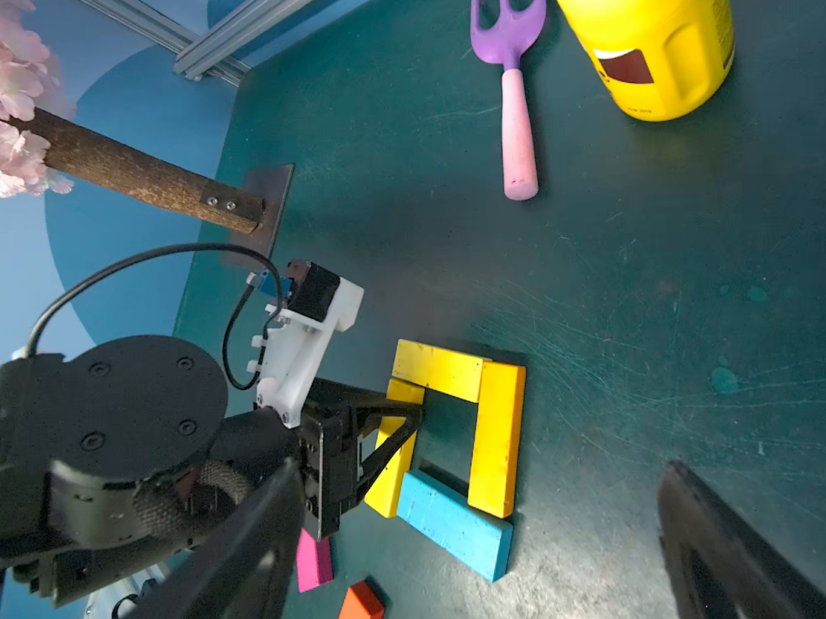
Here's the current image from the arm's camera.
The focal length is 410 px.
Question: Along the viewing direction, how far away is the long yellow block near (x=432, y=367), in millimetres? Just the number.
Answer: 321

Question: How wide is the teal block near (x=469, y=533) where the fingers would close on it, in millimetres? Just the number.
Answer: 33

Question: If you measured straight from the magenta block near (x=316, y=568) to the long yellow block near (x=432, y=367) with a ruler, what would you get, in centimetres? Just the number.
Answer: 19.5

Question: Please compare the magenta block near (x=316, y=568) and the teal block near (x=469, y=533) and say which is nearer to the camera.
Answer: teal block

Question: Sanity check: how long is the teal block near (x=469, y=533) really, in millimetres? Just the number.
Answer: 91

